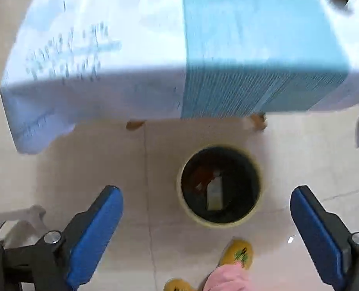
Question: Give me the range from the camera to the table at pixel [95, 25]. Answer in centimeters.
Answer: 26.5 centimeters

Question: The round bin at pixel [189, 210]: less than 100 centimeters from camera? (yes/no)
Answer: yes

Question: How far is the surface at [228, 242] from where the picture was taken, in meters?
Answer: 0.813 meters

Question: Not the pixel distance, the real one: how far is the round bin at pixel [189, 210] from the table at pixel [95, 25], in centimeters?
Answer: 48.6 centimeters

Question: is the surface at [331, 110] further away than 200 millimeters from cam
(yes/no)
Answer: yes

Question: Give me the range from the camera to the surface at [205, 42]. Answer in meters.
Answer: 0.260 meters

